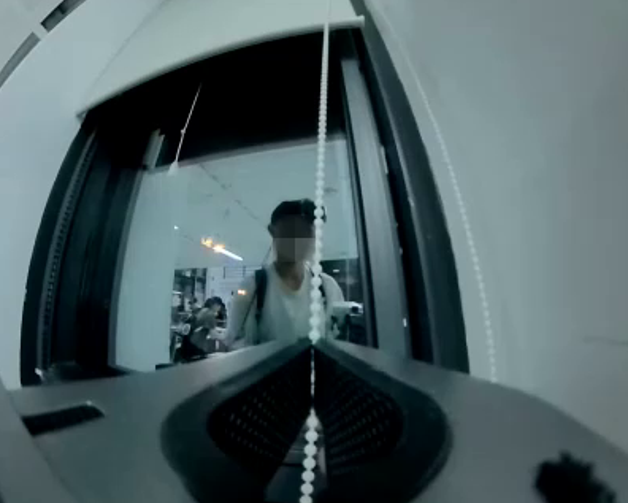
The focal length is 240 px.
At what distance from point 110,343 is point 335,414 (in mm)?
697

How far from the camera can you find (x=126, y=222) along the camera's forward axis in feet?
1.90

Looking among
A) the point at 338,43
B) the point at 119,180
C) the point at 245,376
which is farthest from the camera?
the point at 119,180

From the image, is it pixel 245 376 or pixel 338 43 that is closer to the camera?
pixel 245 376

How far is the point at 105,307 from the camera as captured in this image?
0.50 metres

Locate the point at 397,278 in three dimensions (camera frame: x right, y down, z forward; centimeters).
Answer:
(9.4, 3.2, 26.5)

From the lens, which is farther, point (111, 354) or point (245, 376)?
point (111, 354)

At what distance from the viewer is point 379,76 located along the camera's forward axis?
11.65 inches

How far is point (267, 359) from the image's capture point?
8.7 cm

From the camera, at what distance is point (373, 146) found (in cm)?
31.2

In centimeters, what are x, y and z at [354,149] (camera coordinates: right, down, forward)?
(5.9, -14.6, 32.1)

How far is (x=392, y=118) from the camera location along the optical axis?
0.903 feet

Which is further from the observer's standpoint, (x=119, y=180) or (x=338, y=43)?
(x=119, y=180)

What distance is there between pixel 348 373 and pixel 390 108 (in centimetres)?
32.0

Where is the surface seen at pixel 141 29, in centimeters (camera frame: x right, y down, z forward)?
(-60.7, -74.2, 50.5)

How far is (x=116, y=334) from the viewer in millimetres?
527

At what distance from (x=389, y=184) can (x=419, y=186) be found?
0.173 ft

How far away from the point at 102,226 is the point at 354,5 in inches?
32.04

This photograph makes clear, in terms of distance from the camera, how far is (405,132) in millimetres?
266

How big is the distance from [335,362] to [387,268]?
0.20 meters

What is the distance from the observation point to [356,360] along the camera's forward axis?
0.09 metres

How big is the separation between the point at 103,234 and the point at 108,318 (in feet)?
0.72

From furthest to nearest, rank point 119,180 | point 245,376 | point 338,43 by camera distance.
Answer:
1. point 119,180
2. point 338,43
3. point 245,376
